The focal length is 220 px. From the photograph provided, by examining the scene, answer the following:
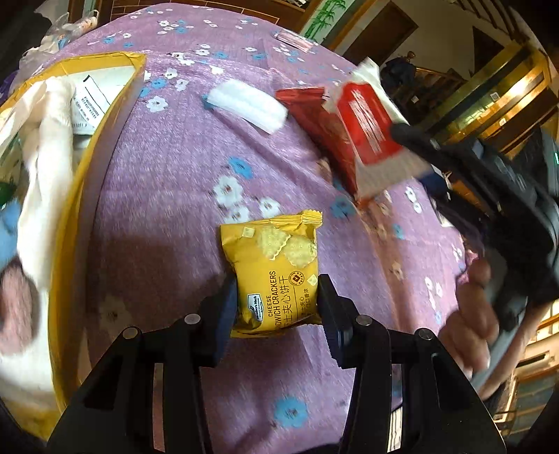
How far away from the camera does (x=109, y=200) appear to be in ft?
0.364

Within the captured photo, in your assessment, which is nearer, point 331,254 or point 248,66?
point 331,254

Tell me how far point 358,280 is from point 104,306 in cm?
18.9

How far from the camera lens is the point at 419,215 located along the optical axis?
11.31 inches

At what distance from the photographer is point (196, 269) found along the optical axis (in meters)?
0.123

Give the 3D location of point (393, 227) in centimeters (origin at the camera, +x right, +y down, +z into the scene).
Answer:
(14.3, -0.1, 23.7)

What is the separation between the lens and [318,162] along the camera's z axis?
8.30 inches

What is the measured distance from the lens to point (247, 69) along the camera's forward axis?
237mm

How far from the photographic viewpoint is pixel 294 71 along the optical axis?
31.5 centimetres

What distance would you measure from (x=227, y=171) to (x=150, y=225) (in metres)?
0.073

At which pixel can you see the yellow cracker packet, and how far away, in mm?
(275, 269), 116 mm

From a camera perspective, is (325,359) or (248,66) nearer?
(325,359)

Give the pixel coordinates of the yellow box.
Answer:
(75, 195)

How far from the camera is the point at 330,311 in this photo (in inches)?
3.48

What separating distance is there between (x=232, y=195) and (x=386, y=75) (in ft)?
11.310

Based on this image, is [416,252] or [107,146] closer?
[107,146]

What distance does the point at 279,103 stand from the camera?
0.697 feet

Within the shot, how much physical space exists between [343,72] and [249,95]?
0.467m

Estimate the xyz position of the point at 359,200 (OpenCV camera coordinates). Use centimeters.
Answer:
(8.6, -3.0, 21.1)
